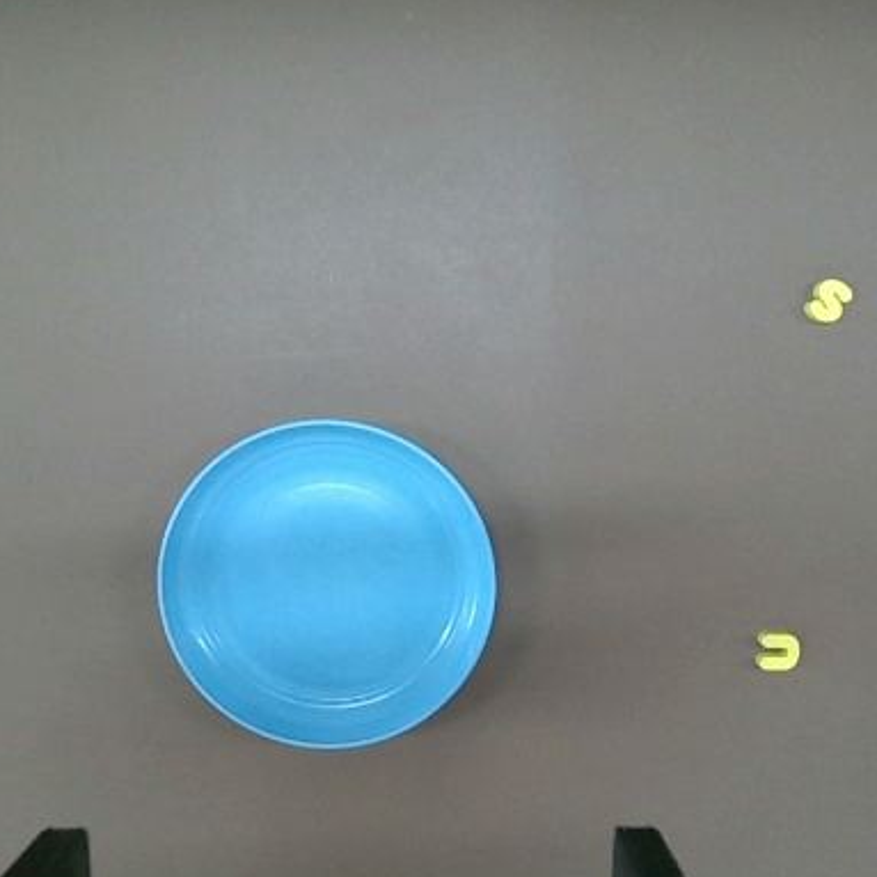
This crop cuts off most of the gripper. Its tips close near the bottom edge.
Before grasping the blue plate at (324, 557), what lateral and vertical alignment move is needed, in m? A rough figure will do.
left by 0.04 m, then up by 0.00 m
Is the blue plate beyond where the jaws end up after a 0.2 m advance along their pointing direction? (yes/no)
yes
